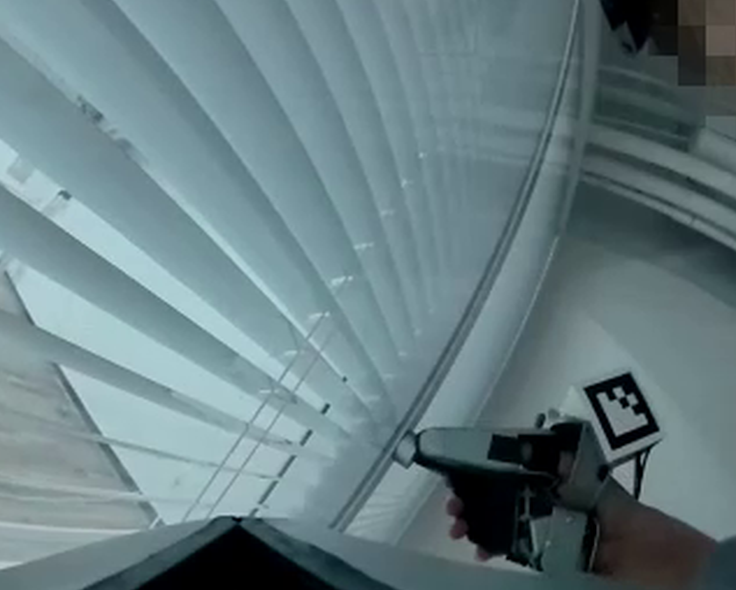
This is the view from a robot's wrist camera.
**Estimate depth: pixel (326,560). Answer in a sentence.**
Pixel (326,560) has a depth from the camera of 70 millimetres.

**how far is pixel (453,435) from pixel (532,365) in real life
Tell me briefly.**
Straight-line distance, pixel (532,365) to pixel (453,435): 1304 millimetres.

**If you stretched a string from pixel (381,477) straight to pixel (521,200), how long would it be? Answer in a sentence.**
The real-world distance between pixel (381,477) and pixel (521,200) is approximately 321 millimetres.

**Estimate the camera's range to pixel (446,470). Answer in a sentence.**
The estimated depth of pixel (446,470) from the camera is 259 millimetres.

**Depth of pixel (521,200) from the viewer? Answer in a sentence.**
The camera sees pixel (521,200) at a depth of 403 millimetres.

